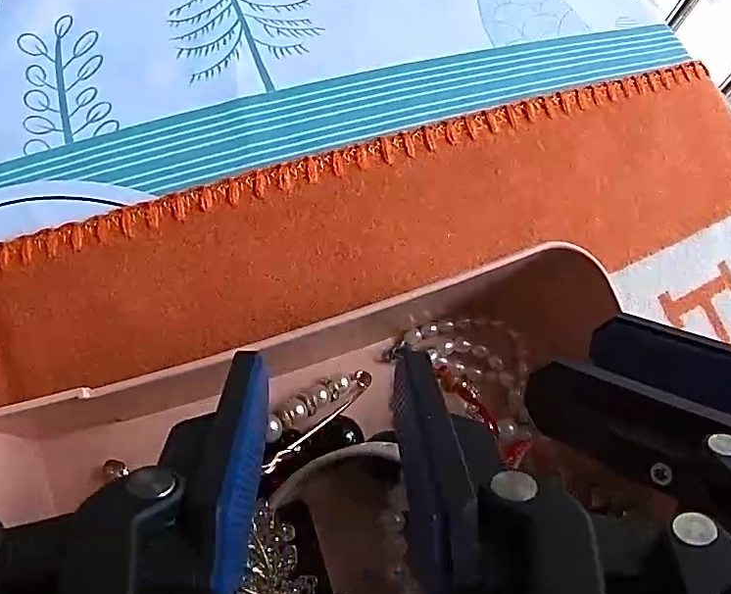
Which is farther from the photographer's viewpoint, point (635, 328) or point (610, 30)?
point (610, 30)

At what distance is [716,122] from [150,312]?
0.266 m

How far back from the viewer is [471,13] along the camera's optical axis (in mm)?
249

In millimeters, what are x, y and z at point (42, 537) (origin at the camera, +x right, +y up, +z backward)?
(-45, -36, -73)

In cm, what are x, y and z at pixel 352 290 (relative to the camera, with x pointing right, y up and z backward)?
(-0.4, 0.2, -19.9)

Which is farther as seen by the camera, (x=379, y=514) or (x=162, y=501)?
(x=379, y=514)

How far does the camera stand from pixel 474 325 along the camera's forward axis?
195 millimetres

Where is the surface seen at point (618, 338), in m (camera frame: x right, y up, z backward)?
(0.064, -0.012, -0.144)

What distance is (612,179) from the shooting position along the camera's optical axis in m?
0.230

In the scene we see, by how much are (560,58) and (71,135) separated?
0.694 feet

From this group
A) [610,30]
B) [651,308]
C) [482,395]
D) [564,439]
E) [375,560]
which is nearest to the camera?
[564,439]

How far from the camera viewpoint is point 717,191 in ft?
0.780

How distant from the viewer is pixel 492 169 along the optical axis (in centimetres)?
22.2

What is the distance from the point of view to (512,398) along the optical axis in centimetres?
18.8

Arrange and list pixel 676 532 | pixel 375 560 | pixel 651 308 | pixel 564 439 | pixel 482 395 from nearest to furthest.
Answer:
pixel 676 532 → pixel 564 439 → pixel 375 560 → pixel 482 395 → pixel 651 308

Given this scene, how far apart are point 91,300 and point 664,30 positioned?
298mm

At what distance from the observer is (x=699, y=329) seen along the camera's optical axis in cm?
21.5

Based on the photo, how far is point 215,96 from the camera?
0.215 meters

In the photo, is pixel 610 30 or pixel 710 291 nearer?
pixel 710 291

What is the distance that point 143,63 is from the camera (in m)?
0.216

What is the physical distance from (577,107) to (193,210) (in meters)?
0.163

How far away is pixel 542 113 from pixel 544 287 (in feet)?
0.304

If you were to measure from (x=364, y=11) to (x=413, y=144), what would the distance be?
71mm
